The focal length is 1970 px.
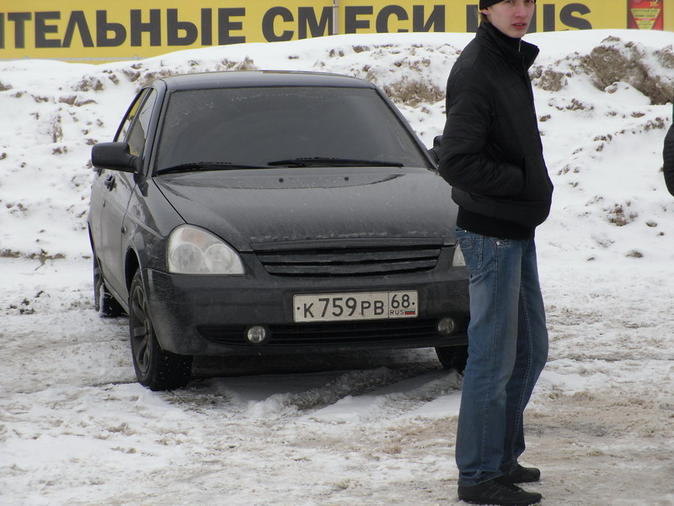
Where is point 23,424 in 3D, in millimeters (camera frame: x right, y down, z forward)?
(-1286, 702, 8055)

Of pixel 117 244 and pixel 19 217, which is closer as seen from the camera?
pixel 117 244

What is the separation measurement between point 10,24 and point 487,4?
33.3 m

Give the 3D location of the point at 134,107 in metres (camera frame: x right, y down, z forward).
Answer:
(-1.31, -0.94, 12.66)

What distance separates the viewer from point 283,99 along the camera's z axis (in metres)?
10.8

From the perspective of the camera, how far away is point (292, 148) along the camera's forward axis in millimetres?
10305

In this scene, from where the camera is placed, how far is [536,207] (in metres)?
6.02

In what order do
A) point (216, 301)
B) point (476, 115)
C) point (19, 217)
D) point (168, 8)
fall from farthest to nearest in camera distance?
point (168, 8)
point (19, 217)
point (216, 301)
point (476, 115)

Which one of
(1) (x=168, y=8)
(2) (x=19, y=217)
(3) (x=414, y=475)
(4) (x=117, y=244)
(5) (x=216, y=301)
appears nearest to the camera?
(3) (x=414, y=475)

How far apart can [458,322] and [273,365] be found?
1.80m

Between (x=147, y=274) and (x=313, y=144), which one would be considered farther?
(x=313, y=144)

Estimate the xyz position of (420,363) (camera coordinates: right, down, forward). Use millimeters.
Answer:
(446, 590, 10469)

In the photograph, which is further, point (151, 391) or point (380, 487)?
point (151, 391)

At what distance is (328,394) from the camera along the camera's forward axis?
30.0ft

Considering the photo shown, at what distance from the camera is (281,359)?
10.7 meters

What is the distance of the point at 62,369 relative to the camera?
10.1 m

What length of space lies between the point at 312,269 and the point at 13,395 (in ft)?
5.31

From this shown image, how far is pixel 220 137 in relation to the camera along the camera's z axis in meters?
10.3

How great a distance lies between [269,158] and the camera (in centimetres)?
1016

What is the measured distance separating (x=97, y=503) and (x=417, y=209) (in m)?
3.17

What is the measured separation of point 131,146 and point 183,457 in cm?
440

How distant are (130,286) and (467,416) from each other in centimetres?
381

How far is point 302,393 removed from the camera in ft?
30.0
